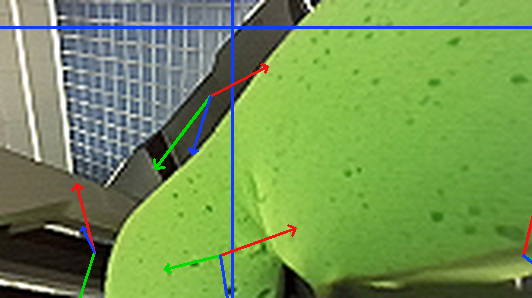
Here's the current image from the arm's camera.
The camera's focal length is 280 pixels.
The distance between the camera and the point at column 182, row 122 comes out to 47.1 cm.
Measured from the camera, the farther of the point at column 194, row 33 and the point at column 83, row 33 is the point at column 83, row 33.
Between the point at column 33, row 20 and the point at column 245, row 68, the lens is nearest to the point at column 245, row 68.
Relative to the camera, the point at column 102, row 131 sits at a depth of 93.3 cm.
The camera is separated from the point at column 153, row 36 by 73.0 cm.
